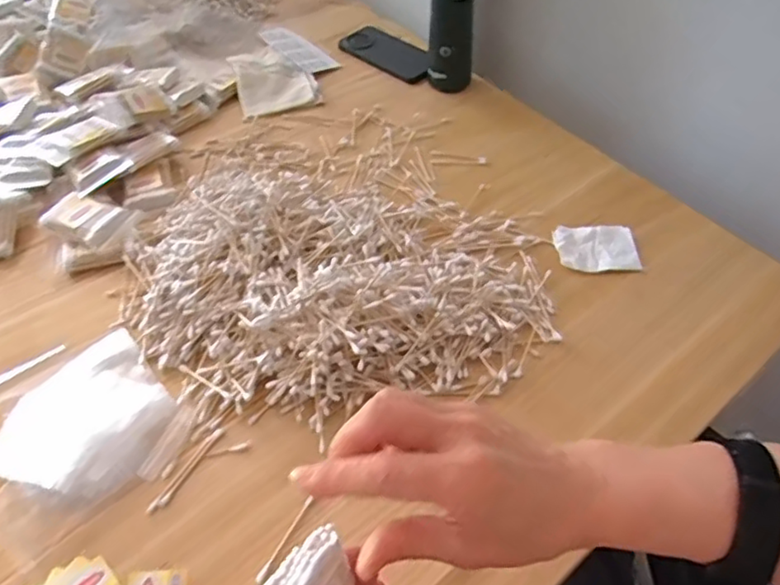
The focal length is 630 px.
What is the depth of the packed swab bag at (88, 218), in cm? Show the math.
Endpoints: (47, 209), (126, 235)
True size ≈ 9.2 cm
Size in the image = √((126 - 47)² + (235 - 209)²) = 83 px
Depth = focal length · true size / size in the image = 630 · 9.2 / 83 = 69.8 cm
